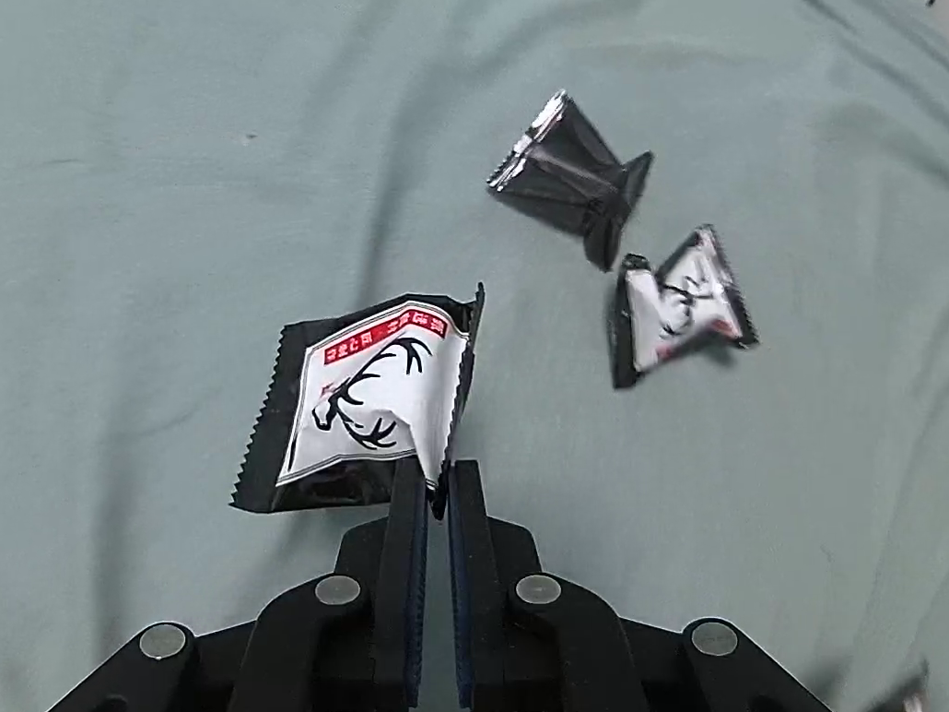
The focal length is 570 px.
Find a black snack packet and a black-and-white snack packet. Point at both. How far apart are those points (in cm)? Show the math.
Black snack packet: at (559, 172), depth ~ 23.3 cm
Black-and-white snack packet: at (672, 310), depth ~ 21.7 cm
Difference in the image plane ~ 7.3 cm
Depth difference = 23.3 - 21.7 = 1.6 cm
Distance = sqrt(difference in the image plane**2 + depth difference**2) = sqrt(7.3**2 + 1.6**2) = 7.5 cm
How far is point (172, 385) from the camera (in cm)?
20.4
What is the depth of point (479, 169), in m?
0.250
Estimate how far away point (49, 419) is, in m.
0.191
